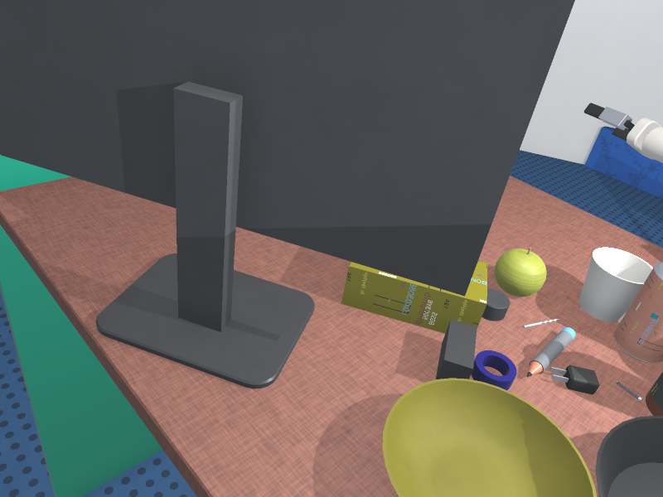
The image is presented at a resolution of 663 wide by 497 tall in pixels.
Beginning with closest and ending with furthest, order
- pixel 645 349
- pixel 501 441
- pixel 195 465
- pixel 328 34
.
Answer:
pixel 328 34
pixel 195 465
pixel 501 441
pixel 645 349

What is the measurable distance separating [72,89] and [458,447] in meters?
0.53

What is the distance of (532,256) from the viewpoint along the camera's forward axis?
73.4 cm

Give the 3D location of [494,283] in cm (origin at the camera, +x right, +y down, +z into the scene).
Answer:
(24.3, 5.3, 78.0)

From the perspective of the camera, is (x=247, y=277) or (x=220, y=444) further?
(x=247, y=277)

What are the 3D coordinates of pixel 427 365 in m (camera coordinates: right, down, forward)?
(0.113, 0.139, 0.617)

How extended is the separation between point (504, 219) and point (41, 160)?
0.74 m

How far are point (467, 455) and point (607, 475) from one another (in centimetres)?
13.5

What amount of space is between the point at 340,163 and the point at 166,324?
28.3 cm

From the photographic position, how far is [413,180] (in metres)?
0.46

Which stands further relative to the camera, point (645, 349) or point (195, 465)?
point (645, 349)

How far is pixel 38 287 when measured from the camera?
2.998 ft

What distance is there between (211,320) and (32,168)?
44.0cm

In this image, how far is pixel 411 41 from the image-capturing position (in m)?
0.41

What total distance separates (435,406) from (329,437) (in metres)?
0.11

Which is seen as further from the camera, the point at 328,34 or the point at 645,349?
the point at 645,349

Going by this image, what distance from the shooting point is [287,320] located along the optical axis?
2.070 ft

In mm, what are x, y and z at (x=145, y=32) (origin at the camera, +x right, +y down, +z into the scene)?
(-168, -194, 470)

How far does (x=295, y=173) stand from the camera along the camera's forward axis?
49.6cm

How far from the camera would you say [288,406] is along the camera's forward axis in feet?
1.77

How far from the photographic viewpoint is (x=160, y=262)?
0.69 meters

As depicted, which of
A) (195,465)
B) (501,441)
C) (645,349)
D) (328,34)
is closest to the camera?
(328,34)

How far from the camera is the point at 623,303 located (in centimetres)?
71.4
